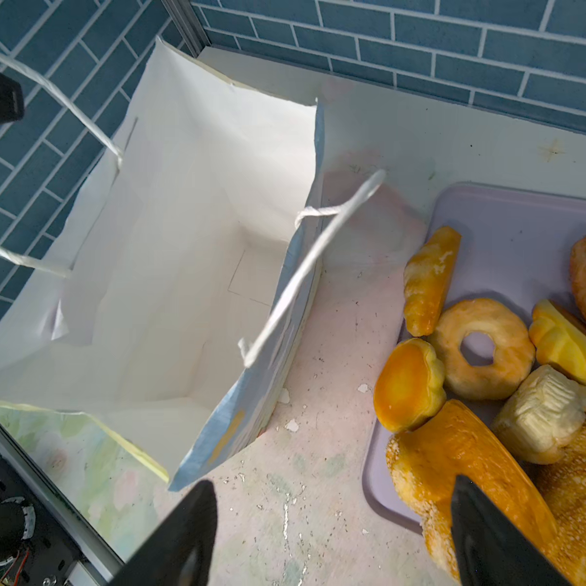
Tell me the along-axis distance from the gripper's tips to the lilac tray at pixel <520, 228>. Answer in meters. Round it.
roughly 0.34 m

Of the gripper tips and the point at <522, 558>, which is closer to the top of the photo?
the gripper tips

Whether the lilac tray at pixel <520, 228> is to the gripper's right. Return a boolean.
true

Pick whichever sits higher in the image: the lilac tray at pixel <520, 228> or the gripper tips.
the lilac tray at pixel <520, 228>

